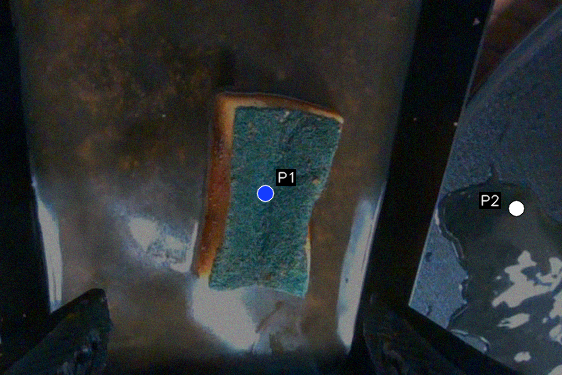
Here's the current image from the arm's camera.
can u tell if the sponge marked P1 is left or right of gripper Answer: Right.
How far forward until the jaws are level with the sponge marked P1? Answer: 0.060 m.
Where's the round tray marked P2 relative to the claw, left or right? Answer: Right.
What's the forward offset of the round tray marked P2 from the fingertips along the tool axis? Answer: 0.102 m.
